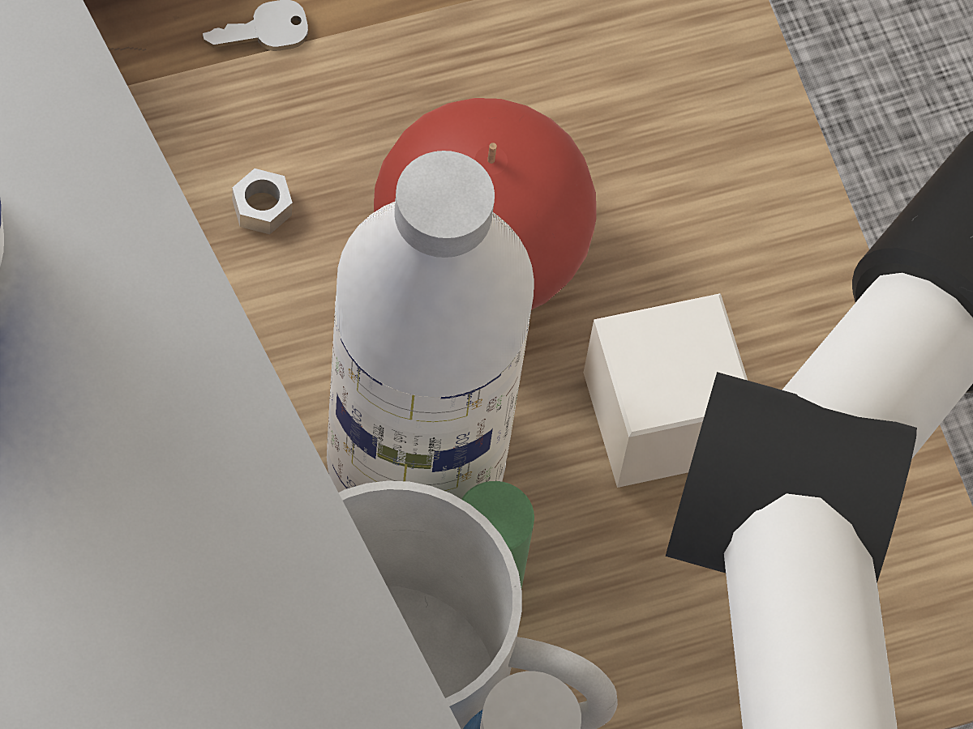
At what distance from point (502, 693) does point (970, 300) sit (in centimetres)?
20.3

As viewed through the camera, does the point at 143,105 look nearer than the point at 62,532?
No

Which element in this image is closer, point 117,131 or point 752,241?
point 117,131

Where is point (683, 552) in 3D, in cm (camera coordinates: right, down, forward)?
(5.3, 5.1, 103.7)

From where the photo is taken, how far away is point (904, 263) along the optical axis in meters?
1.07

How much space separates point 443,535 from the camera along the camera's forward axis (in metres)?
1.27

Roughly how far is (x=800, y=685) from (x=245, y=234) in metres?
0.45

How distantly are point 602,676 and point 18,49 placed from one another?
13.25 inches

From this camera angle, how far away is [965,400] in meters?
2.40

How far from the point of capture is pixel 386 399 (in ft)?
4.07

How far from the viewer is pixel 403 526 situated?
1276 mm

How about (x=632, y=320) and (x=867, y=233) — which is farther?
(x=867, y=233)

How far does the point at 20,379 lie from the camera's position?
973 millimetres

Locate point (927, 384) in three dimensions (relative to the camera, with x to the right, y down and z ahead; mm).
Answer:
(120, 5, 1053)

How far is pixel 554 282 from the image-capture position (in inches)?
52.57

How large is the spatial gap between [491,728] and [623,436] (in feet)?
0.60

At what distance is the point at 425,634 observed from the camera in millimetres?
1317

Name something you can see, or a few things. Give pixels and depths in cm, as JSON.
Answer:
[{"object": "bottle", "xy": [429, 334], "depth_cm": 120.3}, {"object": "key", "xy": [265, 27], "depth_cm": 141.5}]
